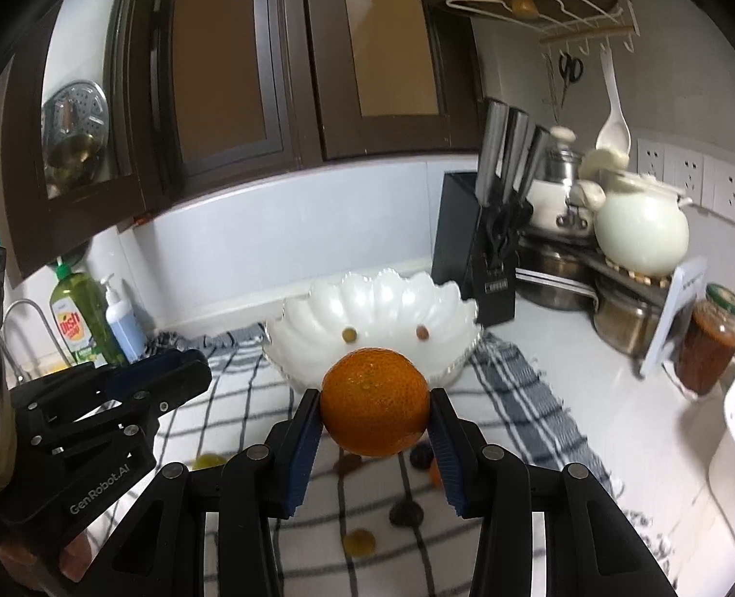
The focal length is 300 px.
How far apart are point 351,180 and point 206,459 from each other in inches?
17.99

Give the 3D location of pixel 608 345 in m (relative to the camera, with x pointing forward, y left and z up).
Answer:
(0.351, -0.379, -0.067)

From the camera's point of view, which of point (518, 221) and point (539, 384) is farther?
point (518, 221)

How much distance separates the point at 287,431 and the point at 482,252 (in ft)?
1.237

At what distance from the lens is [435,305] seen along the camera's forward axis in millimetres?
445

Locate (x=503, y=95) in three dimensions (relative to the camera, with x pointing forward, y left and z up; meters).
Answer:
(0.459, -0.272, 0.420)

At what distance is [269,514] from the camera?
0.060 m

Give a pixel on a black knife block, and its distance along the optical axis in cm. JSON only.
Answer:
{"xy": [472, 244], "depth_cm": 38.1}

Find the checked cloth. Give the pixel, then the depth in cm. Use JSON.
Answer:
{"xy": [520, 389], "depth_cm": 31.6}

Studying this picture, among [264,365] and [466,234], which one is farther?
[264,365]

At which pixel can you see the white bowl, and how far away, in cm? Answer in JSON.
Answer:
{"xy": [375, 302], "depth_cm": 49.1}

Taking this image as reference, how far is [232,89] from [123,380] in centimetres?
62.9

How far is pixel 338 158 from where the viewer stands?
1.714 ft

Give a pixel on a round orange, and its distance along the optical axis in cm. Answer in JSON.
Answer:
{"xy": [375, 401], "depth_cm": 10.0}

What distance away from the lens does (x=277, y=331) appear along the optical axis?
0.399m

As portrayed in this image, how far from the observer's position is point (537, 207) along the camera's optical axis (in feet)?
1.397

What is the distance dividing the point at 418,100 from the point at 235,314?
1.846 feet

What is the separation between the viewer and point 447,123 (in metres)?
0.531

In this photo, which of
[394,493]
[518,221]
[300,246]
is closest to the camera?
[394,493]

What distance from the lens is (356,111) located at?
1.596 feet

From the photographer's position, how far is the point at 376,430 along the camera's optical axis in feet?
0.322
